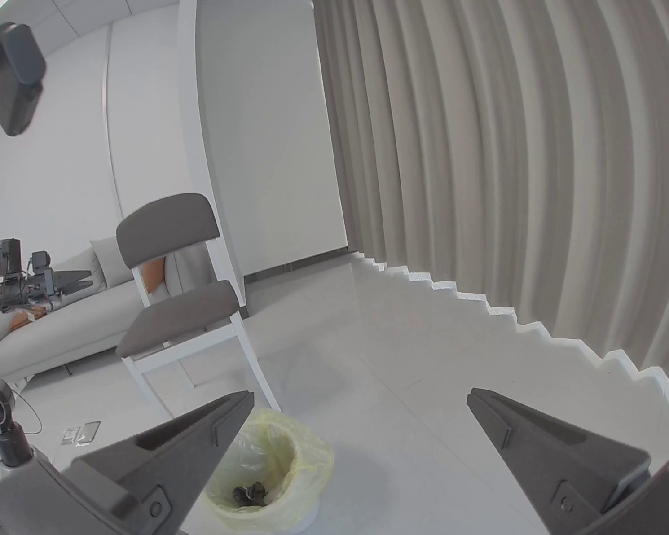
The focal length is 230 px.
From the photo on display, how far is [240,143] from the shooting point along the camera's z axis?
193.0 centimetres

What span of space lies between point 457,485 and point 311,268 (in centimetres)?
217.6

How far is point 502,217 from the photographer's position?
2.953 ft

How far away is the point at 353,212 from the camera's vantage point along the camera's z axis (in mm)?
2281

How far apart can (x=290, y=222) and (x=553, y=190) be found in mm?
2056

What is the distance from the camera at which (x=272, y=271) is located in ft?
7.538

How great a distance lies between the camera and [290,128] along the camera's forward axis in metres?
2.068

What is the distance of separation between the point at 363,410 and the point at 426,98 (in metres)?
1.540

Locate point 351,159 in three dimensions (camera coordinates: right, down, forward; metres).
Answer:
(0.140, -0.977, 2.012)

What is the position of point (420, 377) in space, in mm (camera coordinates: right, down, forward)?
(313, 407, 772)

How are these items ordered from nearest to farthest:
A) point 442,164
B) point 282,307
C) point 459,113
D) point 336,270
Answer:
point 459,113
point 442,164
point 282,307
point 336,270

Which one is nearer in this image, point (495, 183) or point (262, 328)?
point (495, 183)

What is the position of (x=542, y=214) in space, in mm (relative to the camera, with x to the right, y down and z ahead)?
(822, -224, 711)

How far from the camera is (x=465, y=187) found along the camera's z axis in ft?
3.451

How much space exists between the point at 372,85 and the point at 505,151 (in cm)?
113.3

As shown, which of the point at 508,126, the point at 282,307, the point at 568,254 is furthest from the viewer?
the point at 282,307

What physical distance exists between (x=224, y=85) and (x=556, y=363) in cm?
297.0

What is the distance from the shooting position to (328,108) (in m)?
2.110

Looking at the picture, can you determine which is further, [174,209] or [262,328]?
[262,328]

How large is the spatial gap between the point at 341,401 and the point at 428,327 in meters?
0.557

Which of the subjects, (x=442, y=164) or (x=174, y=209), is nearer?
(x=174, y=209)

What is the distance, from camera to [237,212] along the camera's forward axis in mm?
2063

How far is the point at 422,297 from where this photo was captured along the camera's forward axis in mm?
1361
